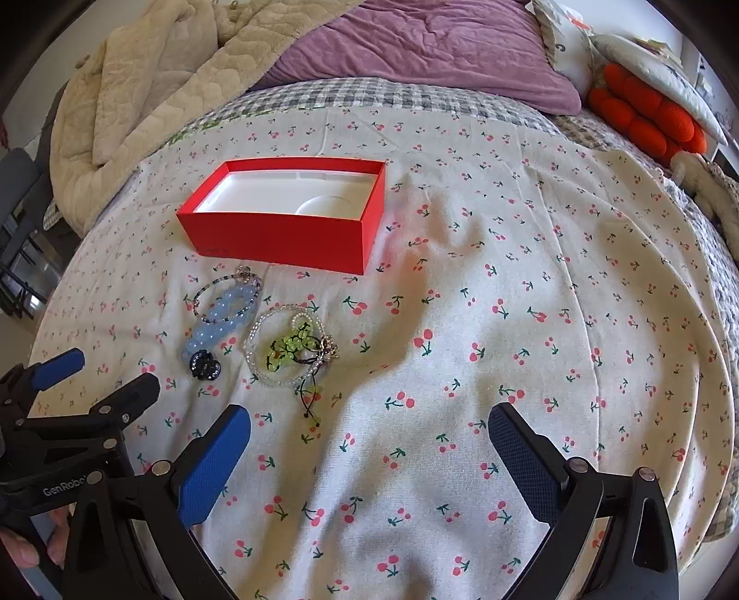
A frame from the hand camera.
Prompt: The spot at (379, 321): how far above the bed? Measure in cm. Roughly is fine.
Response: approximately 0 centimetres

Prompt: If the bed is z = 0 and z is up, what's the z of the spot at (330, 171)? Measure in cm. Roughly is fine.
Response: approximately 4 centimetres

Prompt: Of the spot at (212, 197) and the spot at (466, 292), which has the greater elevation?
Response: the spot at (212, 197)

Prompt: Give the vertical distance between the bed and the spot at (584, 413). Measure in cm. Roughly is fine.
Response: approximately 0 centimetres

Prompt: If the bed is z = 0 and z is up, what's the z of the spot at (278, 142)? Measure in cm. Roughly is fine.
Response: approximately 2 centimetres

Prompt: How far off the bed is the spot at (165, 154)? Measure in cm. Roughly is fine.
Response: approximately 4 centimetres

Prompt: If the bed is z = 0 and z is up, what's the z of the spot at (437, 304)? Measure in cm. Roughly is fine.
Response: approximately 2 centimetres

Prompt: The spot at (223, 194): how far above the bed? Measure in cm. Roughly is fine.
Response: approximately 4 centimetres

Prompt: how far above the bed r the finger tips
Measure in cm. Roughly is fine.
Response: approximately 5 centimetres

